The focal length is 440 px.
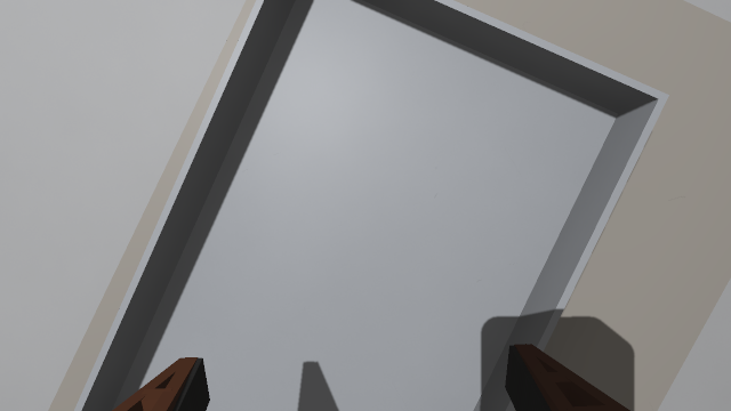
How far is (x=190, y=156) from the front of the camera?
0.17 m

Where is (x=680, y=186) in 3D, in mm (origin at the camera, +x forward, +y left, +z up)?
(188, -134, 8)

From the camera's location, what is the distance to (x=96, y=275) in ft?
0.68

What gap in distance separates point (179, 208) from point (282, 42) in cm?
8.4

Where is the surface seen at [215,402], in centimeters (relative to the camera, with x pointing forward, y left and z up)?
(19.9, 6.8, -8.9)

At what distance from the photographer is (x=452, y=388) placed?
0.630 ft

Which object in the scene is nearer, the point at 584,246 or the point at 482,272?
the point at 584,246

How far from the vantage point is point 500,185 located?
0.621ft

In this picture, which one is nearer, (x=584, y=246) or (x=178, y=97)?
(x=584, y=246)

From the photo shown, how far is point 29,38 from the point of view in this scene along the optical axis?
8.10 inches

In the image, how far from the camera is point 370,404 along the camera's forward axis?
0.19 meters

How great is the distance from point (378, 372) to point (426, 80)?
0.424 ft

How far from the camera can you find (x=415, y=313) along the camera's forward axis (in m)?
0.19

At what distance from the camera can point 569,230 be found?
18.0 cm

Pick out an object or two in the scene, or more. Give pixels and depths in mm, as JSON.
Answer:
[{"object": "tray", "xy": [377, 211], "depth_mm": 193}]

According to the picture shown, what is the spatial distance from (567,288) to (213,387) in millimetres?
156

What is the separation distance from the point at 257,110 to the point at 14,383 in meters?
0.17
